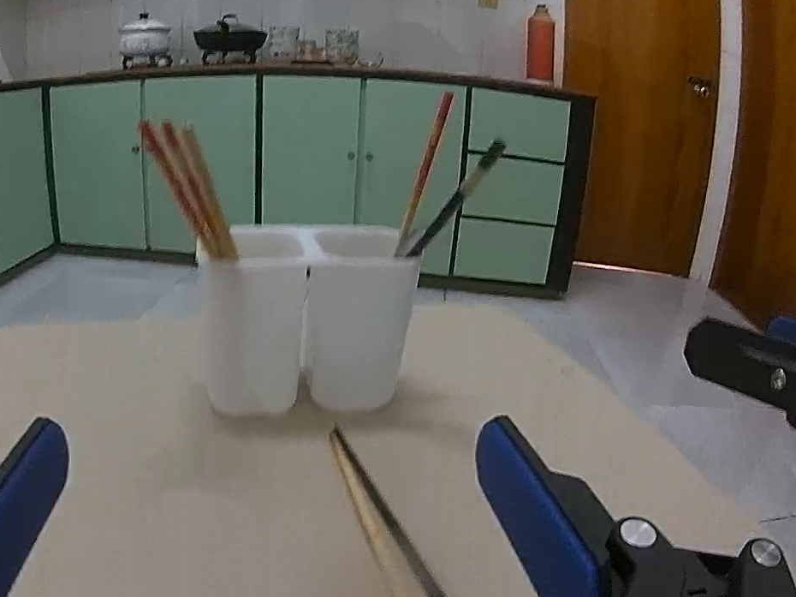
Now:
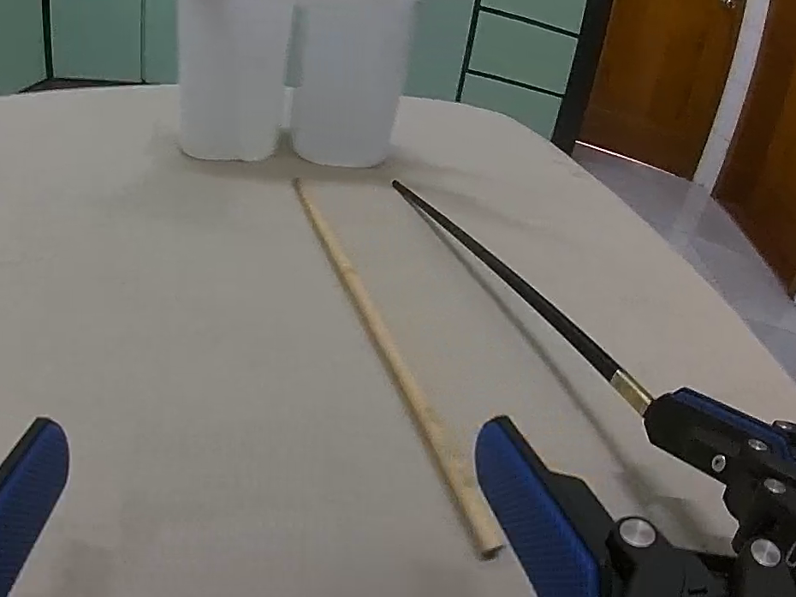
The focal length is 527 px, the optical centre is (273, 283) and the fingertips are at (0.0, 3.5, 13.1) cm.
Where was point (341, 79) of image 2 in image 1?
[350, 338]
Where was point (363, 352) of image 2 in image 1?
out of view
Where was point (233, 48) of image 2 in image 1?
[252, 323]
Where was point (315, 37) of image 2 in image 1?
[326, 299]
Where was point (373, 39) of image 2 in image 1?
[379, 300]
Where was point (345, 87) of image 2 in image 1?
[354, 345]
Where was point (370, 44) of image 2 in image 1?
[376, 304]
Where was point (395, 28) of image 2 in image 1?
[399, 289]
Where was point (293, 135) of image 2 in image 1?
[309, 381]
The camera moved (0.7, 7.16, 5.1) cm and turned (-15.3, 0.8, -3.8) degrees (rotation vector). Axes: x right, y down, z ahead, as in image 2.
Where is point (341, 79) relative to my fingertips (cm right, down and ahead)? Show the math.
In image 1: (350, 338)
Lens distortion: too large to triangulate
Depth by eye ≈ 30.5 cm
Right of the camera ≈ 4.1 cm
Down from the camera ≈ -12.6 cm
From the fingertips = (right, down, depth) - fingertips = (4.1, -12.6, 30.5) - (0.0, 3.5, 13.1) = (4.1, -16.1, 17.4) cm
Between the fingers? no
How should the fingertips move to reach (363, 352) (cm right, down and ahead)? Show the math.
In image 1: out of view, so can't triangulate
Depth by eye ≈ 20.3 cm
Right of the camera = (x - centre x) × depth / focal length = (363 - 273) × 20.3 / 527 = 3.5 cm
Down from the camera = (y - centre y) × depth / focal length = (352 - 283) × 20.3 / 527 = 2.7 cm
From the fingertips = (right, down, depth) - fingertips = (3.5, 2.7, 20.3) - (0.0, 3.5, 13.1) = (3.5, -0.8, 7.2) cm
Between the fingers? no
